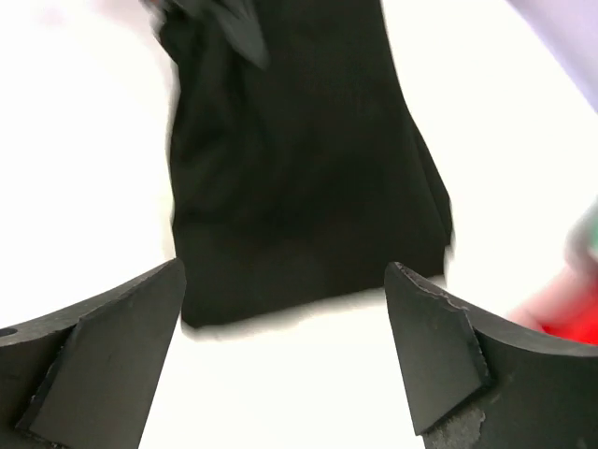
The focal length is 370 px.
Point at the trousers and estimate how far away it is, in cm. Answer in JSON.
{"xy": [299, 159], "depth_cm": 33.5}
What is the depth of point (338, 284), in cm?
32.7
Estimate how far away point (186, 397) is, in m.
0.32
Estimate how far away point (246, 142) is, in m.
0.34
